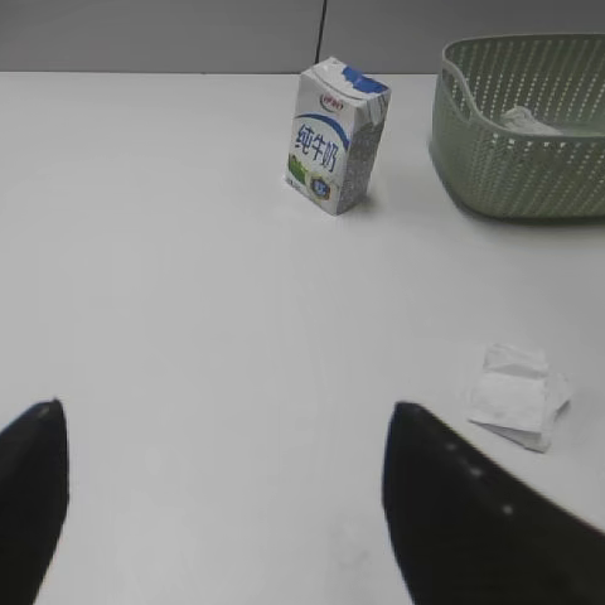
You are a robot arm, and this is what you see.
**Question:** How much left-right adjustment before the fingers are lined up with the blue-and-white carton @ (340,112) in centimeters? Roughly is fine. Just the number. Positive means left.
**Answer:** -9

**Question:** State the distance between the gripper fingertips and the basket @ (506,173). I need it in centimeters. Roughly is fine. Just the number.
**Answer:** 43

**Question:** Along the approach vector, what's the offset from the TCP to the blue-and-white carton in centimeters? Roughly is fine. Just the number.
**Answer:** 38

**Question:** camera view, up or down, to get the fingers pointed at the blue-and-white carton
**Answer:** up

